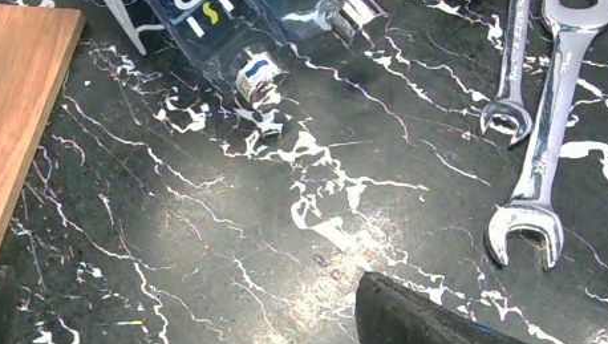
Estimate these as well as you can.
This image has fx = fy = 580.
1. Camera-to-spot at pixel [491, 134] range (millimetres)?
421 mm
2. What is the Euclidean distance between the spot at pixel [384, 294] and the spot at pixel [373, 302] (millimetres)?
8 mm
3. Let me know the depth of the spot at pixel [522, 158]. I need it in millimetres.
413 mm
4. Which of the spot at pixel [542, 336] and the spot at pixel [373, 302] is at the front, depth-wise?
the spot at pixel [373, 302]
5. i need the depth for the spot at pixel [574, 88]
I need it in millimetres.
432 mm
